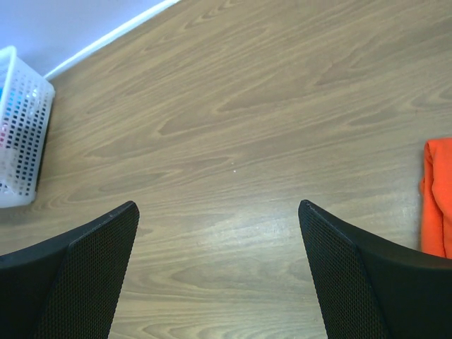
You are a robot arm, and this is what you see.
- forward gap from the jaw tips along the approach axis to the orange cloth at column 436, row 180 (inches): 2.1
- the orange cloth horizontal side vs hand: right
